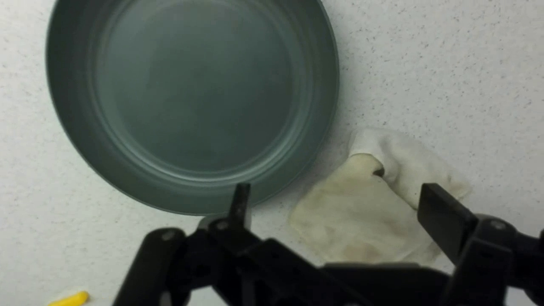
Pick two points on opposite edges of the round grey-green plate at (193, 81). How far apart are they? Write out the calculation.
True span ≈ 25.5 cm
Edges: (55, 107), (335, 107)
Span in the image = 335 − 55 = 280 px
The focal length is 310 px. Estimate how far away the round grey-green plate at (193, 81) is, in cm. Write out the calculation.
Depth = focal length × true span ÷ span in the image = 310 × 25.5 ÷ 280 = 28.2 cm
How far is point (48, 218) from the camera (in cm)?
34.4
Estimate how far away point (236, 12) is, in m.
0.280
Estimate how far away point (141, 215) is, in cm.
34.2
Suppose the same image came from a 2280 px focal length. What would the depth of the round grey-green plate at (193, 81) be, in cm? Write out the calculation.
Depth = focal length × true span ÷ span in the image = 2280 × 25.5 ÷ 280 = 207.6 cm
